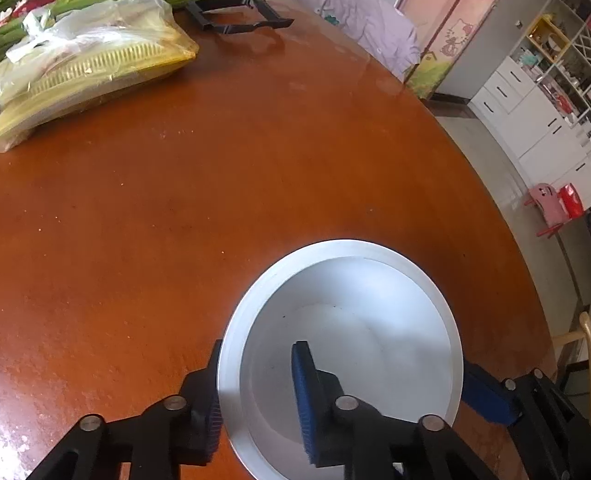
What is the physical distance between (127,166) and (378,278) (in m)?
0.17

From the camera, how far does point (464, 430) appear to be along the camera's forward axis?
0.15m

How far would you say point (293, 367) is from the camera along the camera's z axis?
10.6 cm

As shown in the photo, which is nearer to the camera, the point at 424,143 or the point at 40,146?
the point at 40,146

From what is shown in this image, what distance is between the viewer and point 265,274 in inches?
4.04

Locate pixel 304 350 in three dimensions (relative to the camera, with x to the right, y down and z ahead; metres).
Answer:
(0.004, 0.044, 0.108)

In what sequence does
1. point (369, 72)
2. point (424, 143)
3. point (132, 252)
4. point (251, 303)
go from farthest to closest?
1. point (369, 72)
2. point (424, 143)
3. point (132, 252)
4. point (251, 303)

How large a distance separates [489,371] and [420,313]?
13.4cm

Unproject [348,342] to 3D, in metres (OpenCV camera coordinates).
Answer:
(0.030, 0.054, 0.145)

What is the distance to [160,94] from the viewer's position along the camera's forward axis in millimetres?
208

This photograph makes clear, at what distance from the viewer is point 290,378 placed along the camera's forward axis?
0.431 feet

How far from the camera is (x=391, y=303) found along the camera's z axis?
133mm

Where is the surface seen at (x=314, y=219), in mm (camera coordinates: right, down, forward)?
(12, -13, 186)

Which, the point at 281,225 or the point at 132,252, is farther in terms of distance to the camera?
the point at 281,225

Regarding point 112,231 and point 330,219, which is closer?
point 112,231

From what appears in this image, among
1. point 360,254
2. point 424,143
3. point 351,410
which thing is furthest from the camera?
point 424,143

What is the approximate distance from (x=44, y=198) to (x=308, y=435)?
0.21 meters

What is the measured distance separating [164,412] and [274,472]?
0.04 metres

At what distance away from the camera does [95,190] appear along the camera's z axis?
0.15m

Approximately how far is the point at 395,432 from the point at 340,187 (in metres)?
0.17

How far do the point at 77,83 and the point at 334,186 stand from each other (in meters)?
0.22

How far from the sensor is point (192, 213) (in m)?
0.17

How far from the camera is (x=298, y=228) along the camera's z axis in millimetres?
180
